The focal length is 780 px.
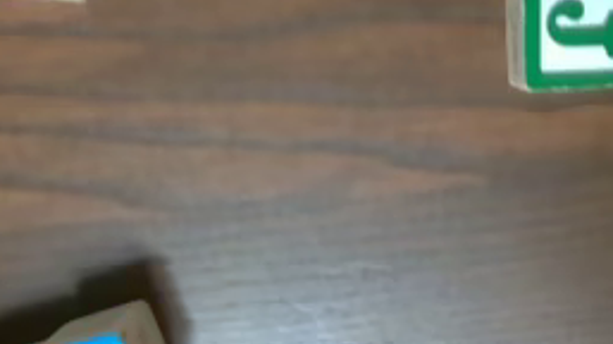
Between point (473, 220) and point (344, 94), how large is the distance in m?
0.056

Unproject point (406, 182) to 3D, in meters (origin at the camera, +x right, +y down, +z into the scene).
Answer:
(0.032, 0.004, 0.242)

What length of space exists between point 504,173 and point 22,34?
15.3cm

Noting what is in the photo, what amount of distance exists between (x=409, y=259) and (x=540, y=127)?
5.8cm

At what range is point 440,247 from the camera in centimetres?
24.4

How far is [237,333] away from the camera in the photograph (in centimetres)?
25.5

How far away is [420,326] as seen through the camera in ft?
0.815

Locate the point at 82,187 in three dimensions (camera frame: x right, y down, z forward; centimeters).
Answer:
(-7.0, 0.5, 25.2)

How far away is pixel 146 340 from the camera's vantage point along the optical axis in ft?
0.787

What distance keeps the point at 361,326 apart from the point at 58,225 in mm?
102

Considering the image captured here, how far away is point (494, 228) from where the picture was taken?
0.790ft

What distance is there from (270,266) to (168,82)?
6.5 cm

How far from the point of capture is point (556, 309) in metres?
0.243

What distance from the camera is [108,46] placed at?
0.244 metres

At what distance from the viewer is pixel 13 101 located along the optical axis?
0.820 feet

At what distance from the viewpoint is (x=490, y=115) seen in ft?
0.773

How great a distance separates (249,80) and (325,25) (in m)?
0.029

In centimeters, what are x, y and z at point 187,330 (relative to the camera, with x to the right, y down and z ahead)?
(-3.8, 5.2, 25.6)
